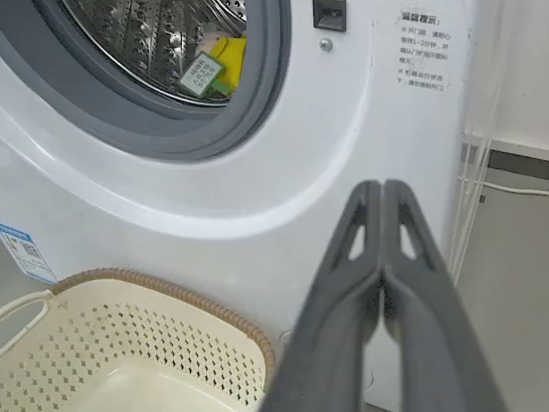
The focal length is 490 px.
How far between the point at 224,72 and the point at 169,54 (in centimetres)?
7.4

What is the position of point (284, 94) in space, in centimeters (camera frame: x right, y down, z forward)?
(0.7, -8.5, 37.1)

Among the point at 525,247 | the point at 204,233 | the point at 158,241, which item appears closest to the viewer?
the point at 204,233

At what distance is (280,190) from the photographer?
439 millimetres

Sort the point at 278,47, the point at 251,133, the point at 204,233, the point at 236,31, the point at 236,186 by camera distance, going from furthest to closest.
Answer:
1. the point at 236,31
2. the point at 204,233
3. the point at 236,186
4. the point at 251,133
5. the point at 278,47

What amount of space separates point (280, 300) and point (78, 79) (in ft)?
1.011

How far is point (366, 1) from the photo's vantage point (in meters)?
0.289

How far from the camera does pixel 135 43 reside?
611mm

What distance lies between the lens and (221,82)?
61.3 cm

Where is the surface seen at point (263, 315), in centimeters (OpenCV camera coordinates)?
(-1.1, 11.9, 55.7)

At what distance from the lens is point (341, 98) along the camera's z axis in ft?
1.128

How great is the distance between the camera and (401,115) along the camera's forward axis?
0.308m

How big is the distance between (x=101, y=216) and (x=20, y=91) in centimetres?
15.2

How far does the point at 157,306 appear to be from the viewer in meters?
0.618

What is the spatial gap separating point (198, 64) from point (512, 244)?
559 millimetres

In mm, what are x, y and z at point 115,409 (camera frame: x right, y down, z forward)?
(-190, 247, 661)

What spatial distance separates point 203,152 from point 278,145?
0.082 m

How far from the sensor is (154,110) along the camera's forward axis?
0.559 meters

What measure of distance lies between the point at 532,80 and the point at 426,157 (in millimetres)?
573

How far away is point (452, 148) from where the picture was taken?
0.996 ft

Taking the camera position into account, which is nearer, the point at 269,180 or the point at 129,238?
the point at 269,180

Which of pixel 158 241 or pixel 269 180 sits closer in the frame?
pixel 269 180

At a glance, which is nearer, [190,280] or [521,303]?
[190,280]
